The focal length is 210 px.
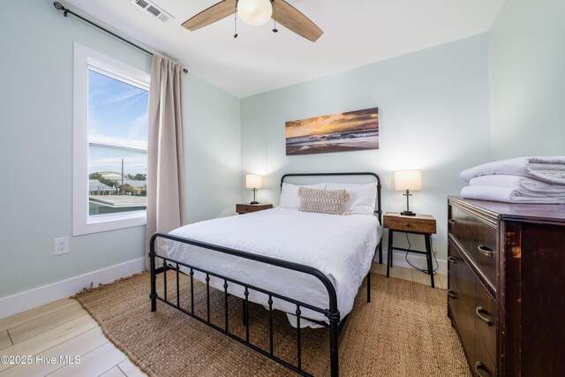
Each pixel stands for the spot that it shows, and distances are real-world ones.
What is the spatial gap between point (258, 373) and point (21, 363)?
138 centimetres

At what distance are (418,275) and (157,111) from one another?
3587 mm

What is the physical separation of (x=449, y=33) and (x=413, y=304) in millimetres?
2765

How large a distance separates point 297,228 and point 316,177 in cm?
163

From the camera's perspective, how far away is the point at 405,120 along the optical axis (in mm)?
2611

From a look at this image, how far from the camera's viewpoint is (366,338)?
55.2 inches

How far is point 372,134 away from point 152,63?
2.86m

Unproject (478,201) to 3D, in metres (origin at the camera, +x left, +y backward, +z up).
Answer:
(-0.94, -1.00, -0.06)

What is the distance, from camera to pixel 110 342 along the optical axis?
1.38 metres

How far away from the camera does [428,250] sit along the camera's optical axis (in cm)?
221

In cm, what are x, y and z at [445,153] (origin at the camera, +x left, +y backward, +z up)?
(-187, -242, 41)

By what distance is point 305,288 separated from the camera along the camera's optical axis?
3.44 feet

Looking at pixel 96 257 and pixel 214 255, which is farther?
pixel 96 257

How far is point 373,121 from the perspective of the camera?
109 inches

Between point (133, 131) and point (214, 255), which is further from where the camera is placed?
point (133, 131)

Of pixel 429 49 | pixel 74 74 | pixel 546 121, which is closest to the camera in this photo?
pixel 546 121

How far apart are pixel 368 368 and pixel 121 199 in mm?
2855

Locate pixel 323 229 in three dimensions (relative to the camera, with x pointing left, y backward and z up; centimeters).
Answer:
(-32, -166, -32)

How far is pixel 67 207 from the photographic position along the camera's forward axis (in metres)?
1.93

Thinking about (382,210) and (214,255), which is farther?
(382,210)

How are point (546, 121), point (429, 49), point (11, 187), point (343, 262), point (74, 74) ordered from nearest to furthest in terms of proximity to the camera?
point (343, 262) < point (546, 121) < point (11, 187) < point (74, 74) < point (429, 49)

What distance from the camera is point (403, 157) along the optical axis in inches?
103

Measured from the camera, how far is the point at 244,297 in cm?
129
